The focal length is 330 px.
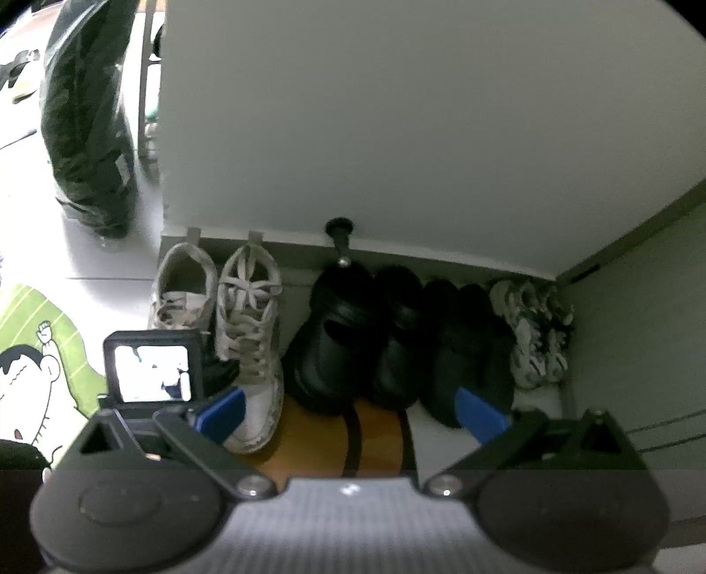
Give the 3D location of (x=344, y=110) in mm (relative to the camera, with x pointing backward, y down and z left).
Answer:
(-283, -201, 10)

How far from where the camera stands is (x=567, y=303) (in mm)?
661

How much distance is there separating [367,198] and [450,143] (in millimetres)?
137

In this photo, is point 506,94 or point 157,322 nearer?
point 506,94

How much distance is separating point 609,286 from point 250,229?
78.5cm

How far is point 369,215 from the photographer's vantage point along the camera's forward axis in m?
0.46

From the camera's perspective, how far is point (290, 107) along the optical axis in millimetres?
269

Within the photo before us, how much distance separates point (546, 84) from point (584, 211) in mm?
322

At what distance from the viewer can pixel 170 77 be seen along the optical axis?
202 mm

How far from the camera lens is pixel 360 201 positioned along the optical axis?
1.399 feet

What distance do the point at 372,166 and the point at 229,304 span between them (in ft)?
0.80

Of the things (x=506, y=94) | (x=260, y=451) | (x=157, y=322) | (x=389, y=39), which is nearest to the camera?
(x=389, y=39)

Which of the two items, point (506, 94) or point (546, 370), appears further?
point (546, 370)

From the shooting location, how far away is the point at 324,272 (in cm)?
53.0

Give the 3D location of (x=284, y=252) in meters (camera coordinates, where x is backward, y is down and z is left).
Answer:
(-0.495, -0.091, 0.108)

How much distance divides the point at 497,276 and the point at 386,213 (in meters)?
0.36

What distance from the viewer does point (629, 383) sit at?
0.54m

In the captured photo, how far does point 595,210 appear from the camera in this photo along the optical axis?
0.47 metres

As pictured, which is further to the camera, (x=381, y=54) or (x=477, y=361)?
(x=477, y=361)

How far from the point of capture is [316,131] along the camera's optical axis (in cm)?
30.6

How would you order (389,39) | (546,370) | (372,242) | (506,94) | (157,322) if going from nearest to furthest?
(389,39)
(506,94)
(157,322)
(372,242)
(546,370)

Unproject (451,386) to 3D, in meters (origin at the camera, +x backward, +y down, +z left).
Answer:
(-0.519, 0.126, -0.162)

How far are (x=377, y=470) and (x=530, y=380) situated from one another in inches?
15.32
